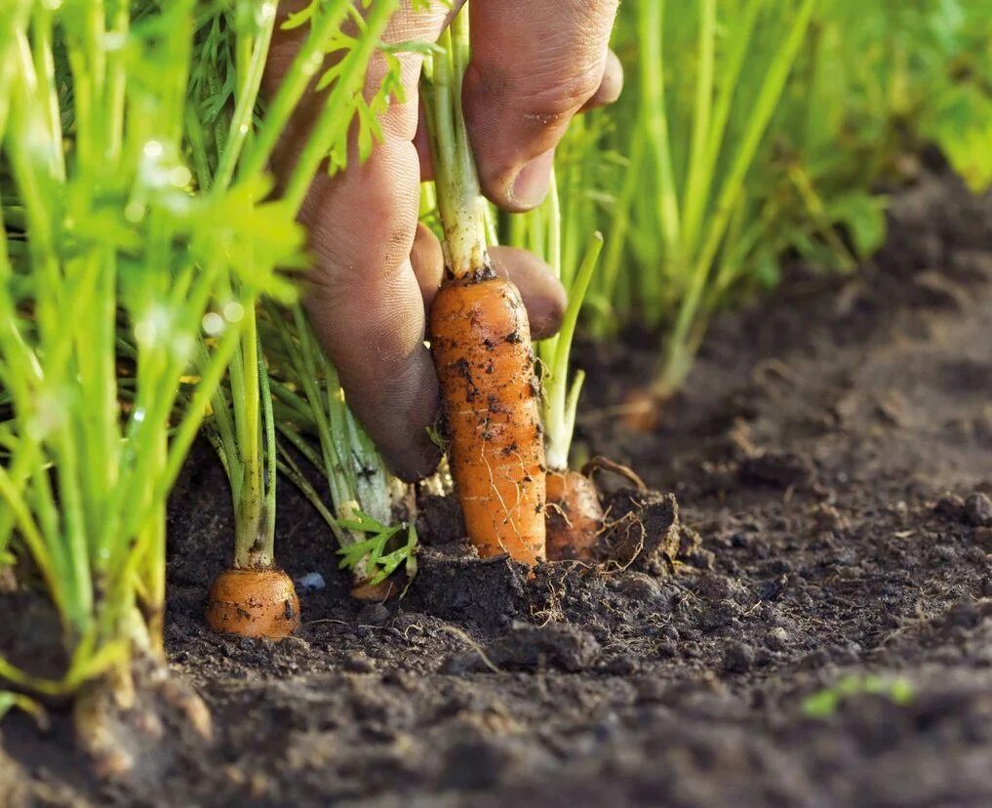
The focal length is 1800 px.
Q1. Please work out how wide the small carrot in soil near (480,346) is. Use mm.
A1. 19

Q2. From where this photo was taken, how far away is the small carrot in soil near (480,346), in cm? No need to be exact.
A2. 35

